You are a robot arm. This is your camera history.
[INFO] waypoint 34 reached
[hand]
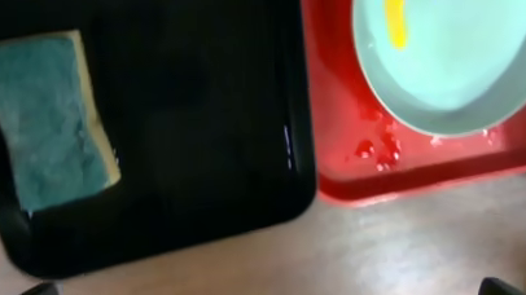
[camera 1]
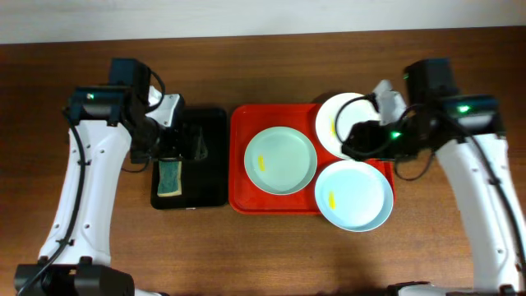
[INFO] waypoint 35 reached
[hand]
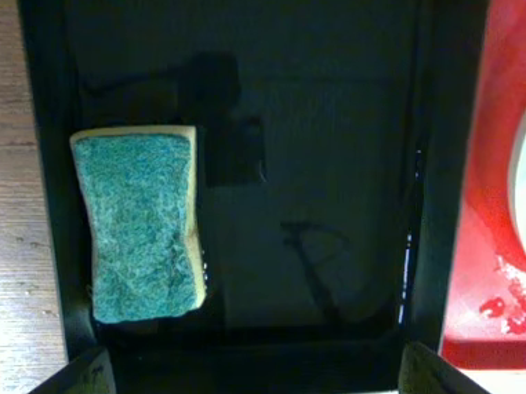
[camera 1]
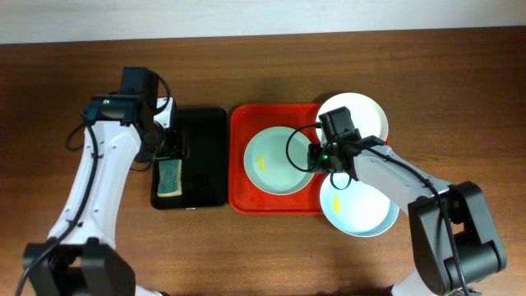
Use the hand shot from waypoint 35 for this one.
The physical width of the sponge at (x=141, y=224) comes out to two inches.
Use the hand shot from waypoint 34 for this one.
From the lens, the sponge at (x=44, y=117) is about nine inches away.
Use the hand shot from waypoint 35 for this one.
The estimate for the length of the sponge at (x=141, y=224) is four inches.
